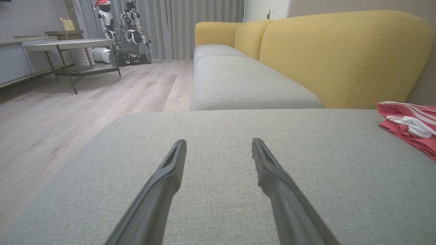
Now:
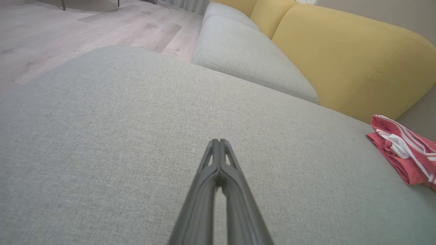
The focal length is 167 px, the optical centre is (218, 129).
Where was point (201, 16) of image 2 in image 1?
[191, 60]
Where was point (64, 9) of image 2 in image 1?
[76, 93]
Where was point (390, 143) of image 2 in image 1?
[406, 126]
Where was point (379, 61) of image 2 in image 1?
[365, 48]
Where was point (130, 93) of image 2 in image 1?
[139, 160]
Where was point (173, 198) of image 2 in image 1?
out of view
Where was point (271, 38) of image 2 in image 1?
[258, 59]
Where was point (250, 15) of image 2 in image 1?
[233, 45]
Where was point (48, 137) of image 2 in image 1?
[77, 224]
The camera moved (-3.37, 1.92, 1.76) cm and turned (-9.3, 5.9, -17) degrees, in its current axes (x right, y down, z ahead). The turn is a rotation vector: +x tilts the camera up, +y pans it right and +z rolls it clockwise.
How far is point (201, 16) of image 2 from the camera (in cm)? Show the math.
Same point in image 1: (191, 60)
Lens distortion: small
With the camera's turn undone = (191, 60) rotated by (9.3, -5.9, 17) degrees = (198, 16)
Shift in x = 198 − 201 = -3 px, too small to triangulate
Depth by eye ≈ 303.9 cm
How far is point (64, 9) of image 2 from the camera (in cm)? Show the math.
Same point in image 1: (76, 93)
Lens distortion: too large to triangulate
Depth by eye ≈ 132.3 cm
